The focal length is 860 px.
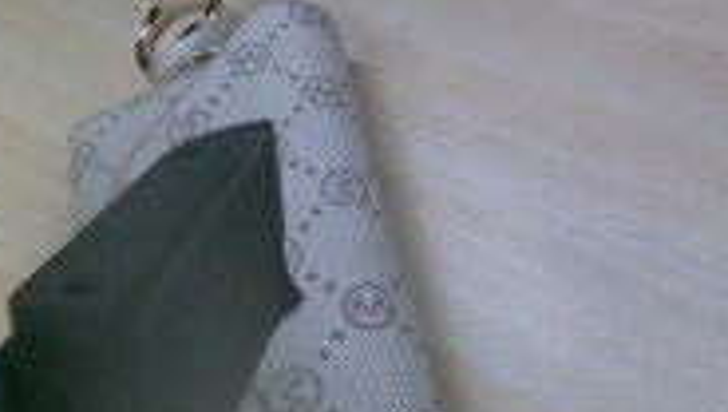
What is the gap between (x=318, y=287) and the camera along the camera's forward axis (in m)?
0.148

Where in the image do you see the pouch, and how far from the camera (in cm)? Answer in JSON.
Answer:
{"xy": [322, 295], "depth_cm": 14.7}

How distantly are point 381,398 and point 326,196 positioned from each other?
0.039 m

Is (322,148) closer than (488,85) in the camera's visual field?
Yes

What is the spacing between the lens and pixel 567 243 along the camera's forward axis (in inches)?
6.34

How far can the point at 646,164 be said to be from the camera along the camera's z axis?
0.529 feet

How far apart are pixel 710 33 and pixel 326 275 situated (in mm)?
92

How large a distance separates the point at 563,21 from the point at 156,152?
89 mm

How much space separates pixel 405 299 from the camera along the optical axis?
0.151 metres

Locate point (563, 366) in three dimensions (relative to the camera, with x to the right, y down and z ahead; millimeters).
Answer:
(35, 28, 151)

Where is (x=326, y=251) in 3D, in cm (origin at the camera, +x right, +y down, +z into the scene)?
(-0.6, 0.7, 15.2)

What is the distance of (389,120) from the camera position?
0.630 feet

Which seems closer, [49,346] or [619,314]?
[49,346]

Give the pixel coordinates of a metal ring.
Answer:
[176, 13]

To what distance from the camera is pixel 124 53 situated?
239 mm

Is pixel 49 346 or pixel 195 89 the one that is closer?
pixel 49 346

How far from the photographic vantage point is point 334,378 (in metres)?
0.139

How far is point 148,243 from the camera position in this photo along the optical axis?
0.251 ft
